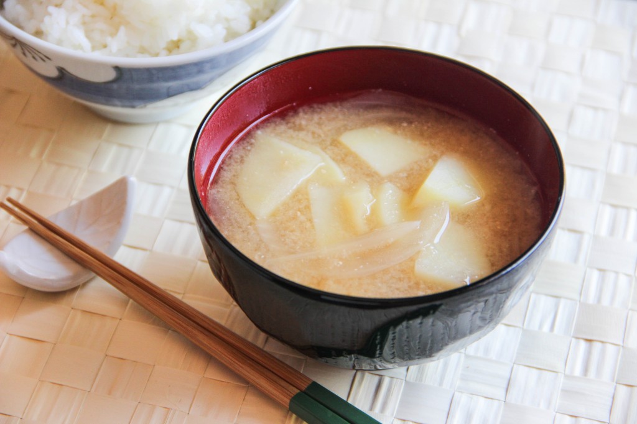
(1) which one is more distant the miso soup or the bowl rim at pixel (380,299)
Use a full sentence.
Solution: Of the pair the miso soup and the bowl rim at pixel (380,299), the one farther out is the miso soup.
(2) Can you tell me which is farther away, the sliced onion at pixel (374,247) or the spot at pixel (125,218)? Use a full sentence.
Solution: Between the sliced onion at pixel (374,247) and the spot at pixel (125,218), the one lying at greater depth is the spot at pixel (125,218).
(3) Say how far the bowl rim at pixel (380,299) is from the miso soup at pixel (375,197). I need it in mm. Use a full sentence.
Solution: Measured in 3D, the distance from the bowl rim at pixel (380,299) to the miso soup at pixel (375,197) is 61 mm.
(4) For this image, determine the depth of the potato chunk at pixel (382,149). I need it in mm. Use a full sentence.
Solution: The photo places the potato chunk at pixel (382,149) at a depth of 367 mm.
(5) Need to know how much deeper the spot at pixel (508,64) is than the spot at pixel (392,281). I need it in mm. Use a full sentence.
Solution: Compared with the spot at pixel (392,281), the spot at pixel (508,64) is farther from the lens by 129 mm.
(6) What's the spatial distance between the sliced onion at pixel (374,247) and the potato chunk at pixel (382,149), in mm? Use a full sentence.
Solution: Going straight from the sliced onion at pixel (374,247) to the potato chunk at pixel (382,149) covers 46 mm.
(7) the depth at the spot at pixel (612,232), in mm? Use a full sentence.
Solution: The distance between the lens and the spot at pixel (612,232) is 399 mm.
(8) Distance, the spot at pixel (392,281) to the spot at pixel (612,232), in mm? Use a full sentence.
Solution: The direct distance between the spot at pixel (392,281) and the spot at pixel (612,232) works out to 114 mm.
